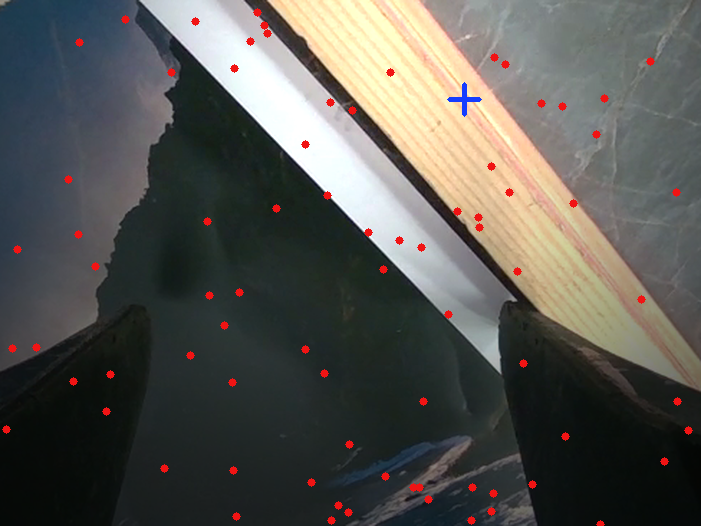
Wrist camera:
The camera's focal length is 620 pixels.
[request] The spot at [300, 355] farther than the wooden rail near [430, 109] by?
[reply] 46 mm
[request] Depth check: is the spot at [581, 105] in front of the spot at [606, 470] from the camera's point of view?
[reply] No
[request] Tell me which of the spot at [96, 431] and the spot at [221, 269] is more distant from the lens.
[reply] The spot at [221, 269]
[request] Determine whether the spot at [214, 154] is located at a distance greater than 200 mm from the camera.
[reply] No
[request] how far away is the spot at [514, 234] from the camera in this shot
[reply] 136 mm
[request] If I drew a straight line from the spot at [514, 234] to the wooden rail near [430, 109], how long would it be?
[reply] 34 mm
